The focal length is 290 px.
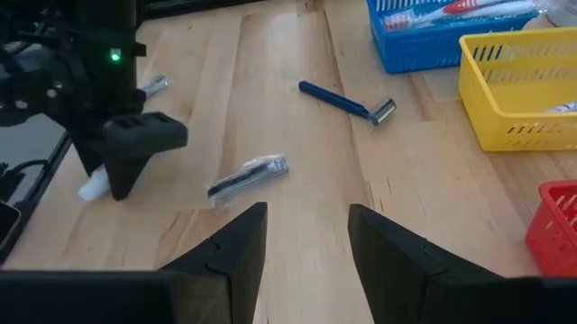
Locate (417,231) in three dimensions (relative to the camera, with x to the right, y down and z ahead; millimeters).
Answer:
(104, 53, 229)

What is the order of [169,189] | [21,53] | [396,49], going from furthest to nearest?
1. [396,49]
2. [169,189]
3. [21,53]

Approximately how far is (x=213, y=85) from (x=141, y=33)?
237mm

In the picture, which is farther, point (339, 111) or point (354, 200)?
point (339, 111)

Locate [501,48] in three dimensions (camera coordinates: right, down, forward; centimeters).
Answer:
(20.9, -11.3, 28.0)

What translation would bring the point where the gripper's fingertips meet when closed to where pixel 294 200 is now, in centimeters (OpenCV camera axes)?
(-0.3, 1.3, 15.2)

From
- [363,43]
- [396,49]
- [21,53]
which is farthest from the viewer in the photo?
[363,43]

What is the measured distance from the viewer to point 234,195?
27.2 cm

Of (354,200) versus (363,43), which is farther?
(363,43)

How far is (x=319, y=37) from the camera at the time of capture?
1.372 feet

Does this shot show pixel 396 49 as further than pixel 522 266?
Yes

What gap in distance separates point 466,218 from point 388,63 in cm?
19.1

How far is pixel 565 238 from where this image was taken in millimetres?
166

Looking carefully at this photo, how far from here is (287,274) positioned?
0.733 feet

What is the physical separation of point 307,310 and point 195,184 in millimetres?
157

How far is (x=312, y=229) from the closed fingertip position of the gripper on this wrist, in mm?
139

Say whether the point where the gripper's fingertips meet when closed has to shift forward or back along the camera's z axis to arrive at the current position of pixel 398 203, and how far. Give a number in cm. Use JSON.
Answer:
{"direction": "forward", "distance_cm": 13.7}

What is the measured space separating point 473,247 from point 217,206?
0.689 ft

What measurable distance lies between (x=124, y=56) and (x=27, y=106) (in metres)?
0.076

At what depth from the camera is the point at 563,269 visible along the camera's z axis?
0.175 metres

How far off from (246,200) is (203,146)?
0.090 meters

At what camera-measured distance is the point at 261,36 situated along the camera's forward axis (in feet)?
1.454

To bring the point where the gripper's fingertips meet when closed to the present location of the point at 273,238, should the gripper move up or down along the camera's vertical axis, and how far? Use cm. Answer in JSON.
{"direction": "down", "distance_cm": 4.3}

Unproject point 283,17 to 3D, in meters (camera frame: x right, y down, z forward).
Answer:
(-0.004, -0.237, 0.470)

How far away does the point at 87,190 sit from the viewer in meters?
0.289

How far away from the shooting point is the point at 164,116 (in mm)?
238

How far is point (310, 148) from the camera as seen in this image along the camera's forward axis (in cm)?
29.4
